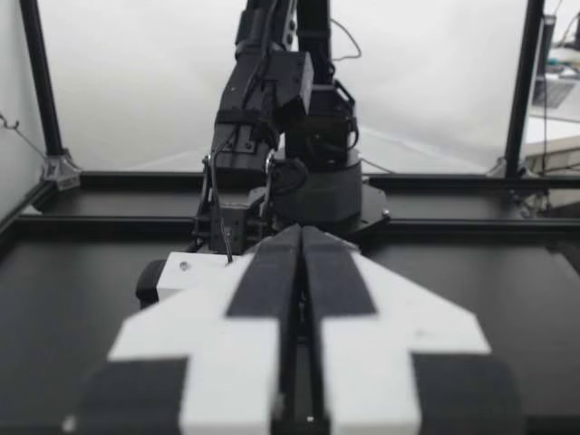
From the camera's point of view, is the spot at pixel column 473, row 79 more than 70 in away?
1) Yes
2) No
2
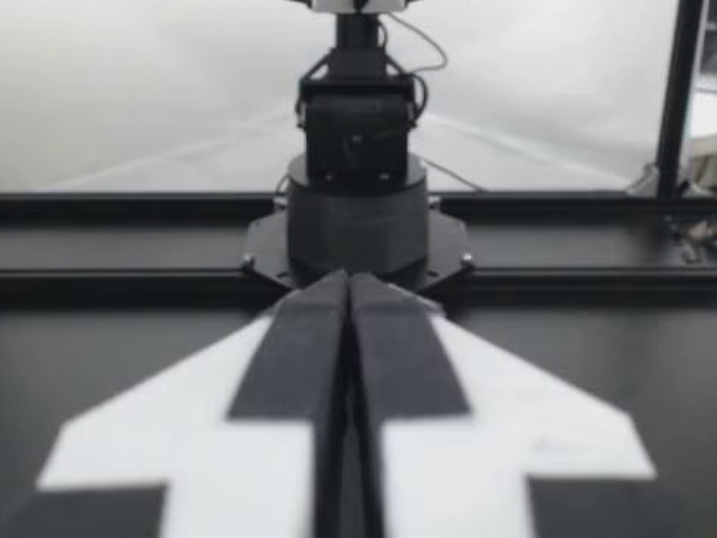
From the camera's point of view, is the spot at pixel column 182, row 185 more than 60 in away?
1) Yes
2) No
2
